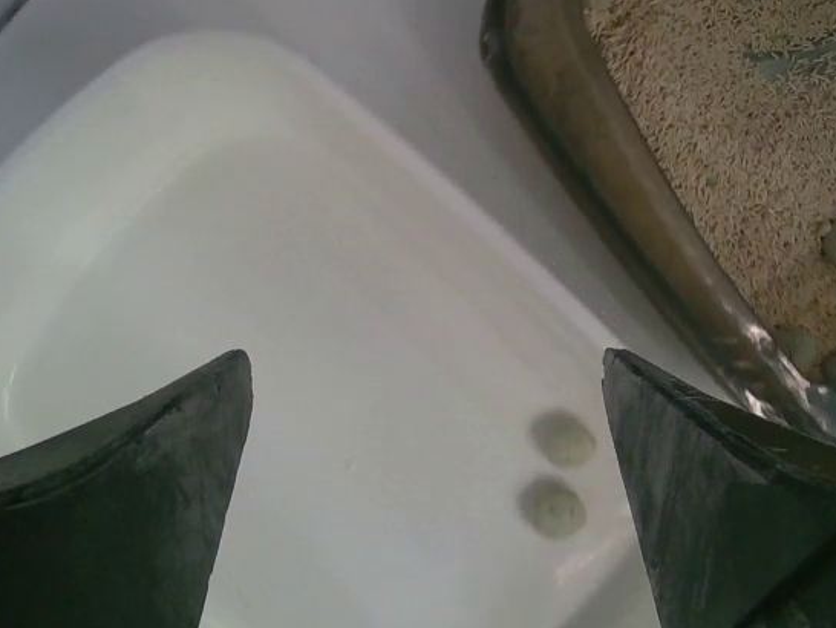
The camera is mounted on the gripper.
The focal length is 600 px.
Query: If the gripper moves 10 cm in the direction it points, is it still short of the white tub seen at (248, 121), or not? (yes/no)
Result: Yes
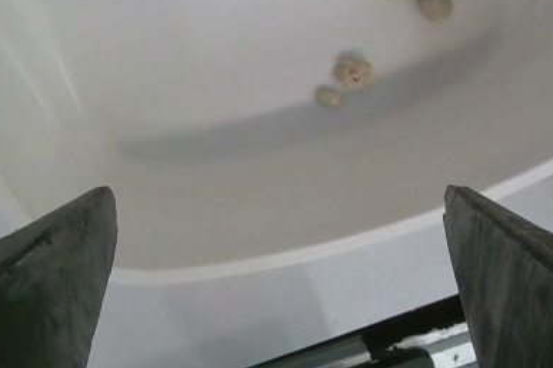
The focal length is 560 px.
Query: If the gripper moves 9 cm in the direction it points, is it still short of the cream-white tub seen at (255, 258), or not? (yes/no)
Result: No
